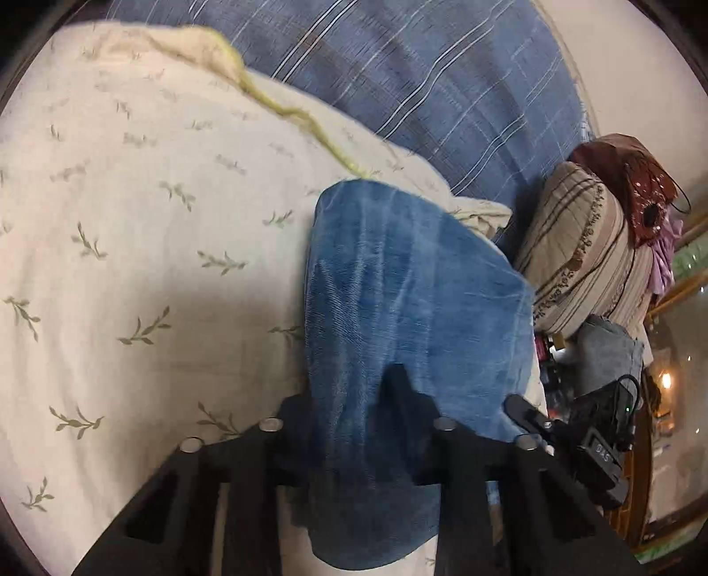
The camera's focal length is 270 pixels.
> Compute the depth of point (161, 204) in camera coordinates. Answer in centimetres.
11 cm
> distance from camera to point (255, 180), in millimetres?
155 mm
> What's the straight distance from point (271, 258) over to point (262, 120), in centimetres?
13 cm
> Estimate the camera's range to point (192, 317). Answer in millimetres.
109 mm
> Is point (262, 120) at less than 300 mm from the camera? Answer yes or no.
yes
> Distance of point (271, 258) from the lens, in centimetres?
15 cm
